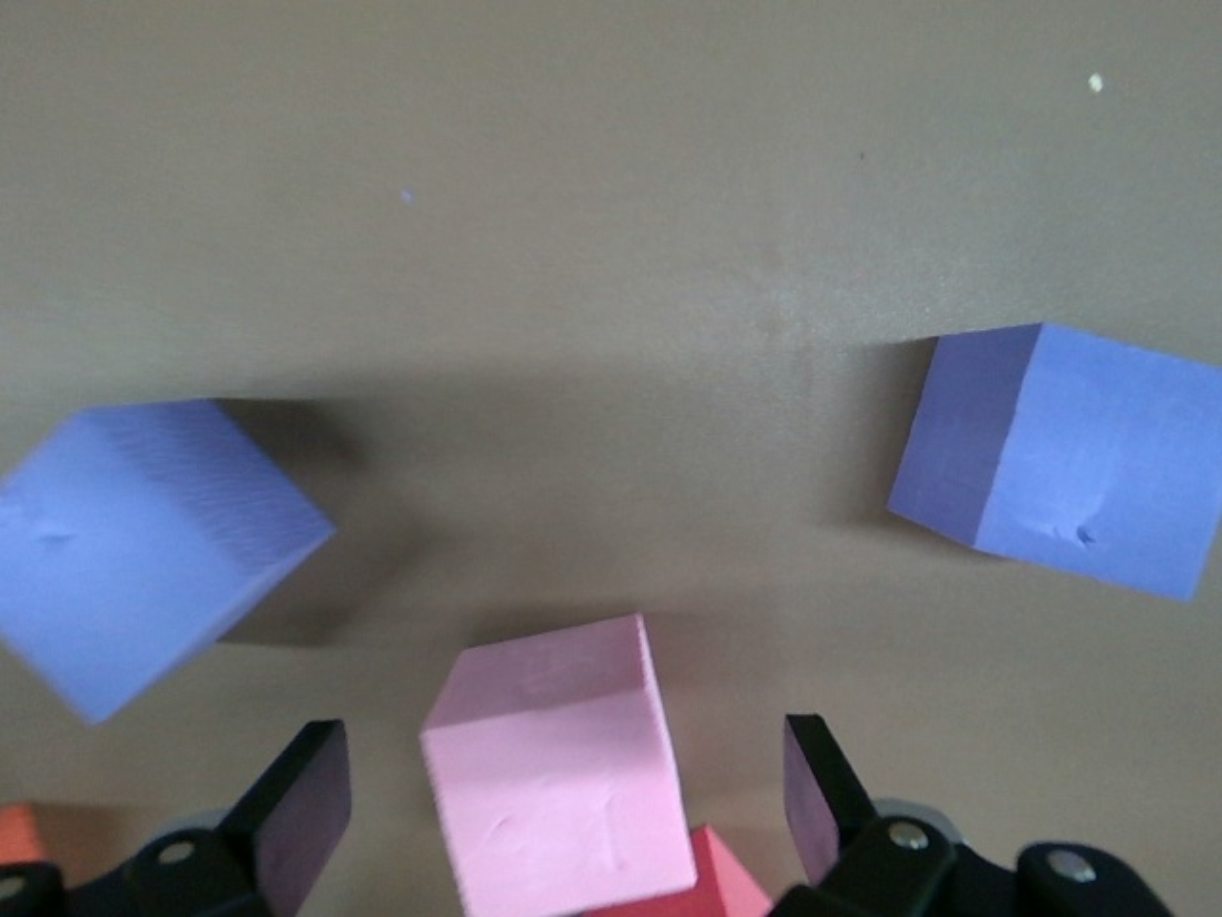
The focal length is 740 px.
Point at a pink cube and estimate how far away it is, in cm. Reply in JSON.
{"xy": [545, 740], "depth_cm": 19.3}
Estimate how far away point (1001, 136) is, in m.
0.232
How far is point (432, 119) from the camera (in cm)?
23.1
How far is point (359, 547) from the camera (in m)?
0.246
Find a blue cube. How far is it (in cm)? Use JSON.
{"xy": [1062, 449], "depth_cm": 18.6}
